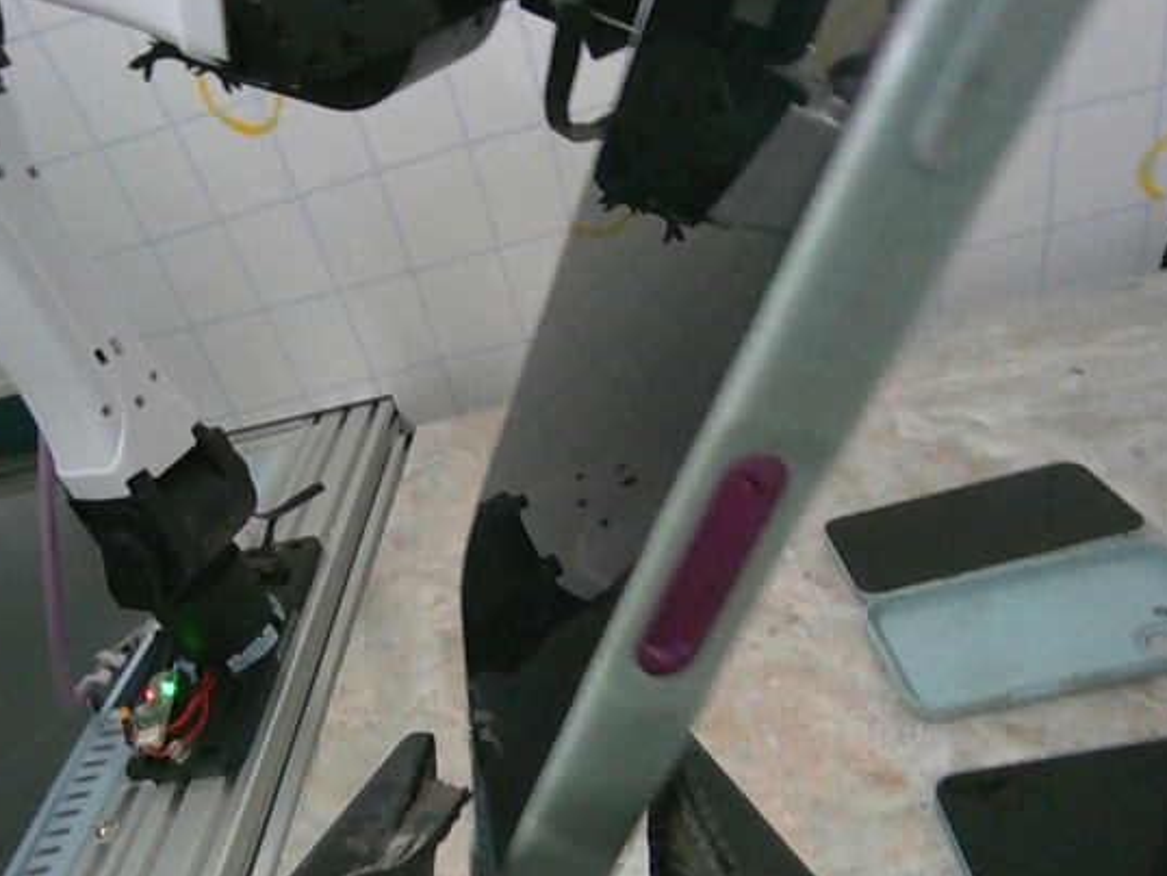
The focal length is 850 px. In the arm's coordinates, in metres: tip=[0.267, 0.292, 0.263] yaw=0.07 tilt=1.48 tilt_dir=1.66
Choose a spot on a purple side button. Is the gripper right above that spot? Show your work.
Purple side button: pixel (714, 562)
Going straight down, the gripper lands at: (547, 775)
Error right in the image: about 0.021 m
Error up in the image: about -0.011 m (measured parallel to the ground, though from here the point appears above the landing spot)
Image right, in the arm's axes = (cos(yaw), sin(yaw)) = (cos(0.07), sin(0.07)) = (0.998, 0.070)
Image up, in the arm's axes = (-sin(yaw), cos(yaw)) = (-0.070, 0.998)
Move = error right * image right + error up * image up = 0.021 * (0.998, 0.070) + (-0.011) * (-0.070, 0.998) = (0.022, -0.010) m
Goal = tip + move = (0.267, 0.292) + (0.022, -0.010) = (0.289, 0.282) m
Length of the move = sqrt(0.022^2 + (-0.010)^2) = 0.024 m
Lined up (within 0.02 m)? 0.024 >= 0.02, so no
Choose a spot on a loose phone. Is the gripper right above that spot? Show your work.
Loose phone: pixel (983, 527)
Going straight down, the gripper lands at: (547, 775)
Error right in the image: about 0.184 m
Error up in the image: about 0.307 m
Image right, in the arm's axes = (cos(yaw), sin(yaw)) = (cos(0.07), sin(0.07)) = (0.998, 0.070)
Image up, in the arm's axes = (-sin(yaw), cos(yaw)) = (-0.070, 0.998)
Move = error right * image right + error up * image up = 0.184 * (0.998, 0.070) + 0.307 * (-0.070, 0.998) = (0.162, 0.319) m
Goal = tip + move = (0.267, 0.292) + (0.162, 0.319) = (0.429, 0.611) m
Length of the move = sqrt(0.162^2 + 0.319^2) = 0.358 m
Lined up (within 0.02 m)? 0.358 >= 0.02, so no
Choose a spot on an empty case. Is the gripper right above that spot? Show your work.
Empty case: pixel (1042, 629)
Going straight down, the gripper lands at: (547, 775)
Error right in the image: about 0.180 m
Error up in the image: about 0.237 m
Image right, in the arm's axes = (cos(yaw), sin(yaw)) = (cos(0.07), sin(0.07)) = (0.998, 0.070)
Image up, in the arm's axes = (-sin(yaw), cos(yaw)) = (-0.070, 0.998)
Move = error right * image right + error up * image up = 0.180 * (0.998, 0.070) + 0.237 * (-0.070, 0.998) = (0.163, 0.249) m
Goal = tip + move = (0.267, 0.292) + (0.163, 0.249) = (0.430, 0.541) m
Length of the move = sqrt(0.163^2 + 0.249^2) = 0.298 m
Lined up (within 0.02 m)? 0.298 >= 0.02, so no
